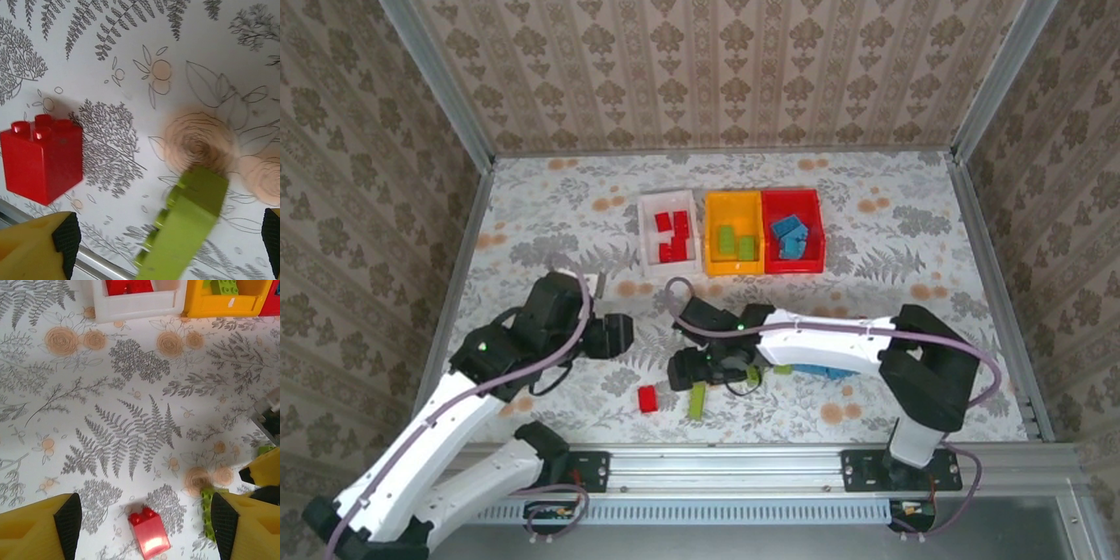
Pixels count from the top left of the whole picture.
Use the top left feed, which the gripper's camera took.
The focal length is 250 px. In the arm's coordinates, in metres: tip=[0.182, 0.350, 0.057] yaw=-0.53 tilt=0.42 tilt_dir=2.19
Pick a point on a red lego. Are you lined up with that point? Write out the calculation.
Red lego: pixel (43, 159)
Spot straight below the gripper: (184, 199)
Offset right in the picture ≈ -0.077 m
Offset up in the picture ≈ 0.008 m
Picture right, in the arm's axes = (cos(yaw), sin(yaw)) = (cos(-0.53), sin(-0.53)) = (0.863, -0.506)
Picture up, in the arm's axes = (-sin(yaw), cos(yaw)) = (0.506, 0.863)
Move = offset right × picture right + offset up × picture up = -0.077 × (0.863, -0.506) + 0.008 × (0.506, 0.863) = (-0.062, 0.046) m
Target = tip + move = (0.182, 0.350) + (-0.062, 0.046) = (0.120, 0.396) m
Distance to move = √((-0.062)² + 0.046²) = 0.077 m
Lined up (within 0.02 m)? 0.077 ≥ 0.02, so no
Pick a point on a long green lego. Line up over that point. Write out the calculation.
Long green lego: pixel (185, 226)
Spot straight below the gripper: (184, 199)
Offset right in the picture ≈ 0.001 m
Offset up in the picture ≈ -0.012 m
Picture right, in the arm's axes = (cos(yaw), sin(yaw)) = (cos(-0.53), sin(-0.53)) = (0.863, -0.506)
Picture up, in the arm's axes = (-sin(yaw), cos(yaw)) = (0.506, 0.863)
Move = offset right × picture right + offset up × picture up = 0.001 × (0.863, -0.506) + (-0.012) × (0.506, 0.863) = (-0.005, -0.011) m
Target = tip + move = (0.182, 0.350) + (-0.005, -0.011) = (0.177, 0.339) m
Distance to move = √((-0.005)² + (-0.011)²) = 0.012 m
Lined up before the move (within 0.02 m)? 0.012 < 0.02, so yes
